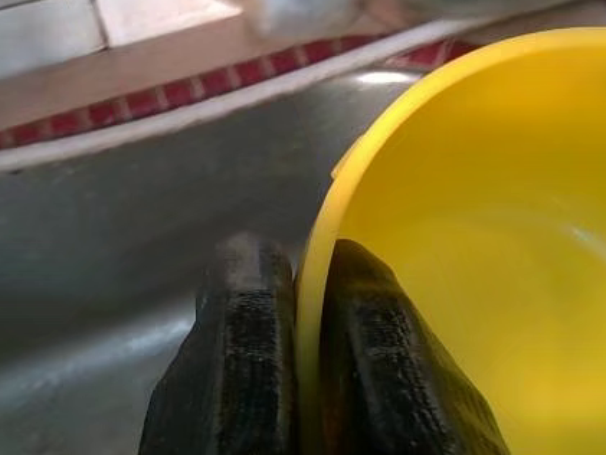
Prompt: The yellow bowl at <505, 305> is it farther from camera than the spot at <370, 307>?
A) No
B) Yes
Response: B

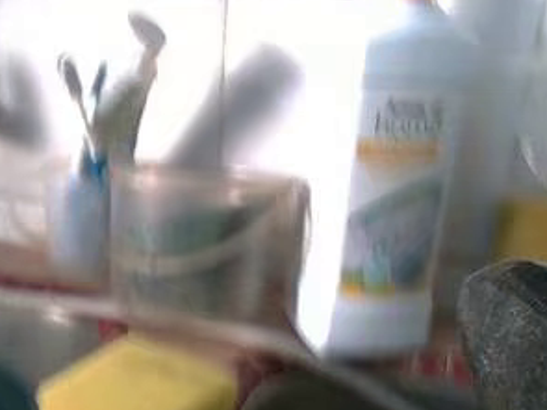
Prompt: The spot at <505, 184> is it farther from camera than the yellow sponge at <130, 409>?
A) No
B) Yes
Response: B

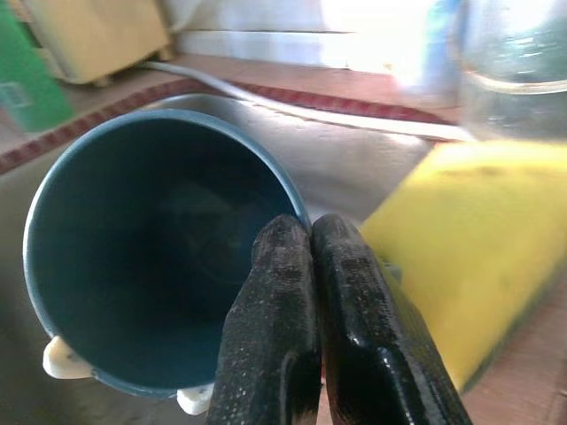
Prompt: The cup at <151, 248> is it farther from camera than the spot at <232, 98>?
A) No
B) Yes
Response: A

